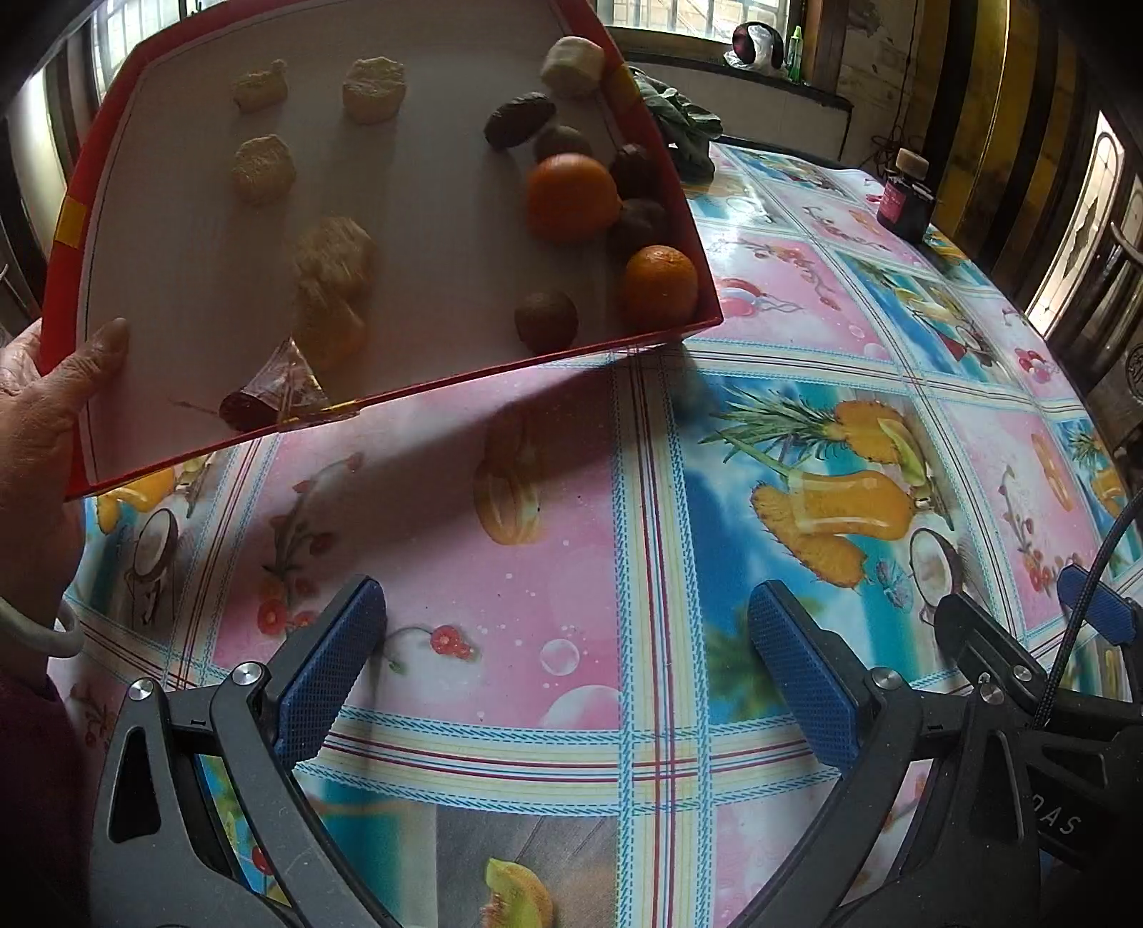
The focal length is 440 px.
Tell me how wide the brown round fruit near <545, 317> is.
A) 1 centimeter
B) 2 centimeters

B

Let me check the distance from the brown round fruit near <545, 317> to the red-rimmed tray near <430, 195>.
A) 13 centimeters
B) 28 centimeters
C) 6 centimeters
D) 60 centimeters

C

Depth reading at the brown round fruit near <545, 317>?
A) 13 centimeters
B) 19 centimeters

A

